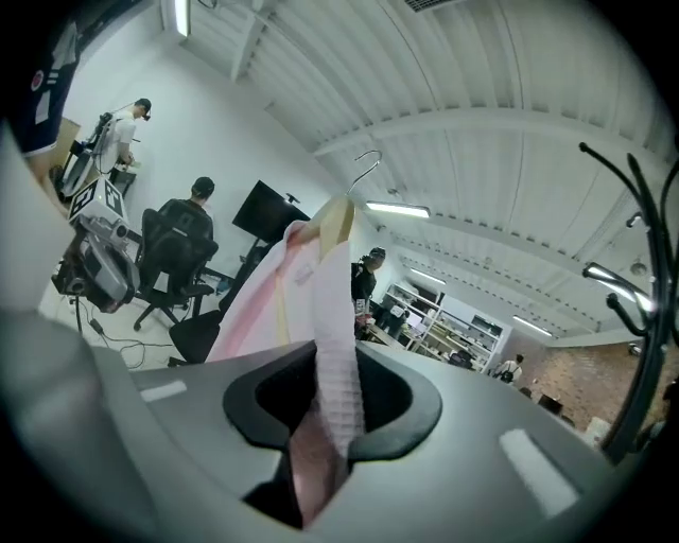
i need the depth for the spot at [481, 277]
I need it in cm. About 282.4 cm
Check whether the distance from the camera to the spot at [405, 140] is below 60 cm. No
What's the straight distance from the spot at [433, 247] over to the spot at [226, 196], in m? About 4.356 m
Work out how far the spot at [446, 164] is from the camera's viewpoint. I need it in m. About 1.472 m
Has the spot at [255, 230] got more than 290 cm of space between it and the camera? No
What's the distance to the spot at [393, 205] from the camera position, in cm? About 230.5 cm
